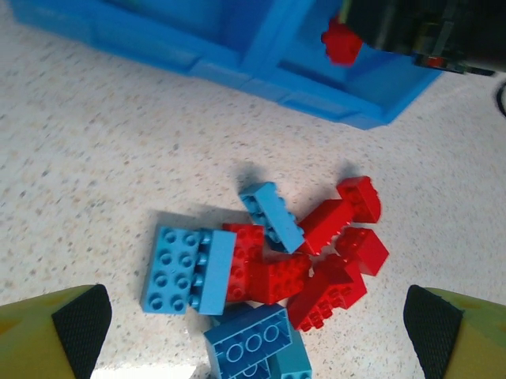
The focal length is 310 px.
The light blue lego at pixel column 254, row 335 is the target. How far do I shift sideways and vertically to align? Tell me briefly.
Jog 0.2 cm left and 13.0 cm down.

The light blue brick at pixel column 290, row 363 is the target. How far do I shift sideways and vertically to align? Tell me briefly.
Jog 2.9 cm right and 17.5 cm down.

The blue bin at pixel column 261, row 47 is the target. How far do I shift sideways and vertically to align? Tell me briefly.
Jog 0.1 cm right and 6.4 cm up.

How far is the blue bin at pixel column 261, row 47 beyond where the jaws currently end, along the gripper axis? Tell me briefly.
16.9 cm.

Forward distance along the gripper's axis, fingertips to the small light-blue plastic brick at pixel column 266, row 207? Tell me briefly.
15.6 cm from the fingertips.

